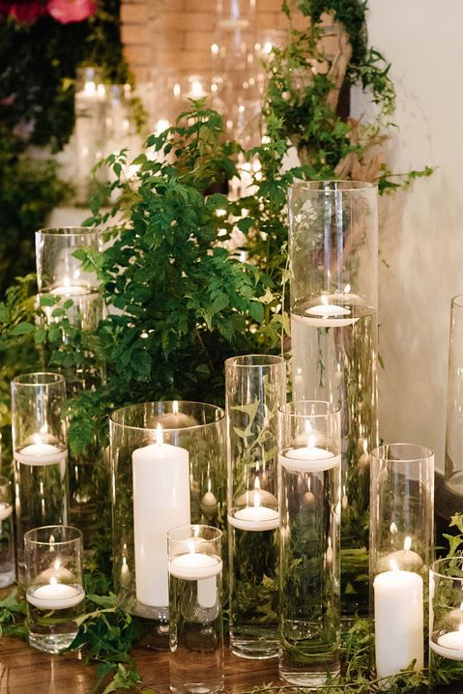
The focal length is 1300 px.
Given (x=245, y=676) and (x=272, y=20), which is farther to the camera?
(x=272, y=20)

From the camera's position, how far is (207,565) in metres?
1.92

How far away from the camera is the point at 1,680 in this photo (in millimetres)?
2070

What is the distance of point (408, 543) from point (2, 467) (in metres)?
1.22

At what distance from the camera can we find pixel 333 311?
228cm

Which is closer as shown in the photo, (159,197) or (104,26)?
(159,197)

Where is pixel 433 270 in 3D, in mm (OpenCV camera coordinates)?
(417, -158, 2684)

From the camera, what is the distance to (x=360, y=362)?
228 cm

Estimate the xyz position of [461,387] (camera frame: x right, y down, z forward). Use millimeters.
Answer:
(413, 72, 2327)

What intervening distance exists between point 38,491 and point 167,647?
0.41 meters

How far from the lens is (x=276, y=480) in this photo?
7.13 ft

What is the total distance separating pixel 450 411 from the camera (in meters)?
2.36

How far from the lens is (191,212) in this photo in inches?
89.9

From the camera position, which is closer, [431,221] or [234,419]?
[234,419]

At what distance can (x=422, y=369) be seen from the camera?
9.02ft

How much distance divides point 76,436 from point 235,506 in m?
0.36

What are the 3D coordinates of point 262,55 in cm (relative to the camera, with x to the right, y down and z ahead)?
(10, -97, 437)

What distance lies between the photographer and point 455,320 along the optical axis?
2.35m

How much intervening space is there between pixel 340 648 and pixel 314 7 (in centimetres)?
143

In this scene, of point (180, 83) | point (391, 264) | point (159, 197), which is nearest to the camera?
point (159, 197)

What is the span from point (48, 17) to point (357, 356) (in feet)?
9.71

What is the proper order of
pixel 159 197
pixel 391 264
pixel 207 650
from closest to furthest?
1. pixel 207 650
2. pixel 159 197
3. pixel 391 264

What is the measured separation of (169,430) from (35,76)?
2945 mm
